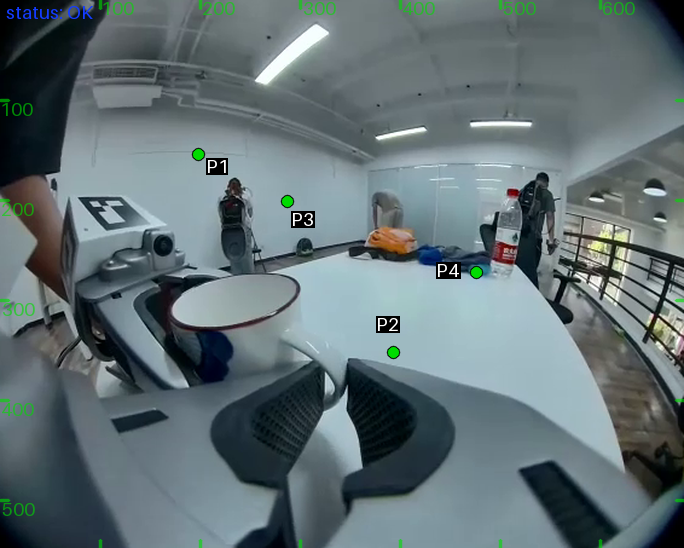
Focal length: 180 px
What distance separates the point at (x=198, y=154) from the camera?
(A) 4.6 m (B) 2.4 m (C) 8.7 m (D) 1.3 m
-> B
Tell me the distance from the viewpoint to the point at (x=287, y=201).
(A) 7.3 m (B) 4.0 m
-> B
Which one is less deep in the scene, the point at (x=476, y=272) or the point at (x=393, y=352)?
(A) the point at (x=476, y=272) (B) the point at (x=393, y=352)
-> B
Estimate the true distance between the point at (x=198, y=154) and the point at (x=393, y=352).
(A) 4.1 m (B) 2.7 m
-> A
